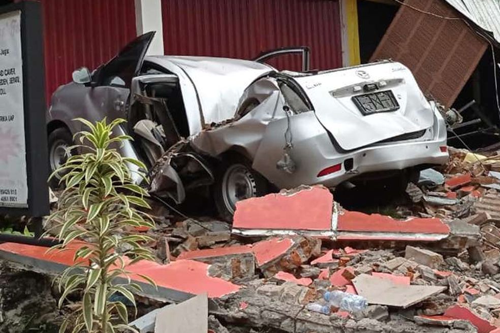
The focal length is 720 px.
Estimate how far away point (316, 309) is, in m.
4.180
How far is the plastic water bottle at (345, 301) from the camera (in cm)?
420.3
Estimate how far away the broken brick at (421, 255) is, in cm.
516.8
